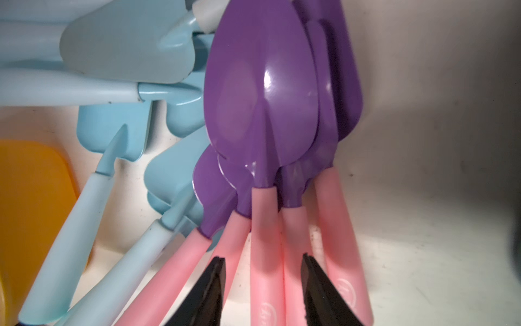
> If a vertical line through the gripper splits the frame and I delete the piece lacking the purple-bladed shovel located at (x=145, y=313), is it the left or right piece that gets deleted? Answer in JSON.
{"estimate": "right"}
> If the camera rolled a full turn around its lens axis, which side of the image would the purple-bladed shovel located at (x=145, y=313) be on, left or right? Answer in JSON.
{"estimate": "left"}
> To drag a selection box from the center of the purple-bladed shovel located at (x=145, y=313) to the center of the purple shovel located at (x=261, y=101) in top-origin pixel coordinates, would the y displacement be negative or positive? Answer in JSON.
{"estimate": "negative"}
